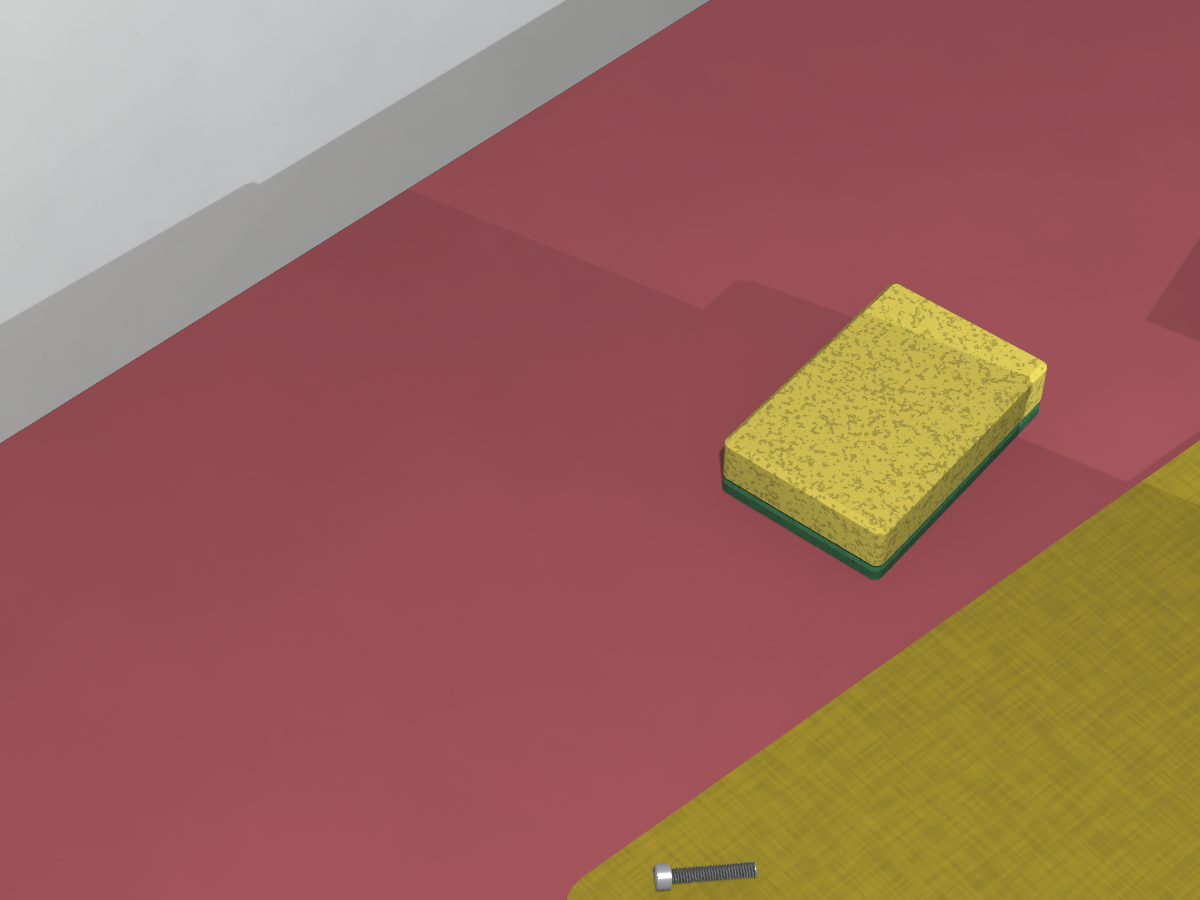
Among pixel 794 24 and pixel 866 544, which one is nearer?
pixel 866 544

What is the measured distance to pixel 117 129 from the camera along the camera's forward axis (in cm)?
91.1

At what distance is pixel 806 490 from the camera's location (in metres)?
0.808

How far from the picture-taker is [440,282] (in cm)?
90.9

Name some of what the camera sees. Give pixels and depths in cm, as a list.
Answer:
- bolt (701,873): 72.8 cm

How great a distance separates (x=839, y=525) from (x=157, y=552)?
22.7cm

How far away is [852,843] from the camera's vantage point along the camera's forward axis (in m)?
0.741

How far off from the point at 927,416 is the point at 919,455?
0.018 m

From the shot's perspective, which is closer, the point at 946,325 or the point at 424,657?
the point at 424,657

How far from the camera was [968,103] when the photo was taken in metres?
0.978

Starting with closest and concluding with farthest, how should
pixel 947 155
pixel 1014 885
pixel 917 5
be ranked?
pixel 1014 885, pixel 947 155, pixel 917 5

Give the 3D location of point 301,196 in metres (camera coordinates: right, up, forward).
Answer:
(-0.123, 0.104, 1.009)

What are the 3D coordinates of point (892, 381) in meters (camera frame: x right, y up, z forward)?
(0.100, 0.023, 0.839)

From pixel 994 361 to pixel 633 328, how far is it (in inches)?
5.24

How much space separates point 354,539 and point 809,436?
156 mm

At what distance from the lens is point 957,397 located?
2.737ft

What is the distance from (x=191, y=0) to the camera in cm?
90.2

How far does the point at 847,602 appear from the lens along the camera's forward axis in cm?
80.7
